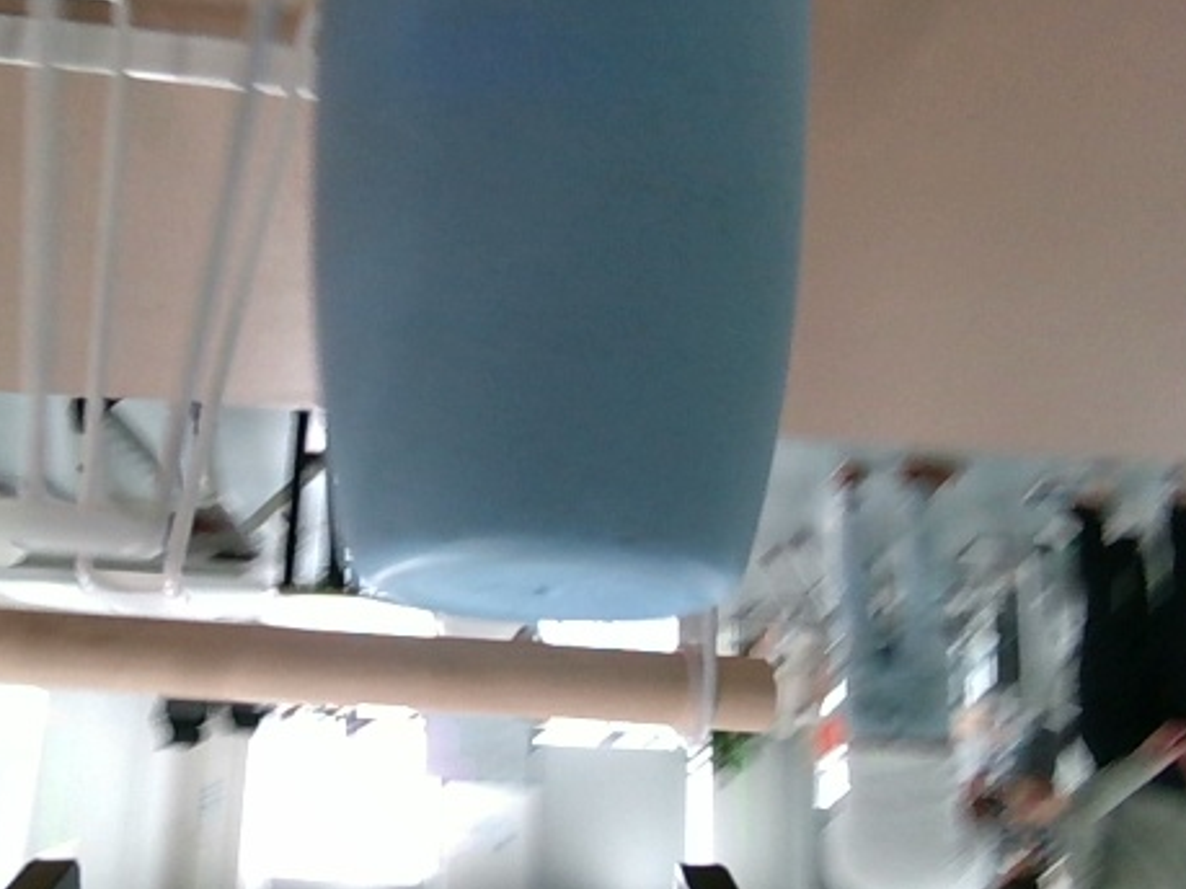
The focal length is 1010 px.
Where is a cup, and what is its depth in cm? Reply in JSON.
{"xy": [554, 233], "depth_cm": 11.9}
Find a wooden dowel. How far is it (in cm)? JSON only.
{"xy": [130, 647], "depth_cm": 16.7}
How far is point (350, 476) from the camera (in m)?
0.13
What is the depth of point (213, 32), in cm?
27.9
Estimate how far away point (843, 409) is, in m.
0.55
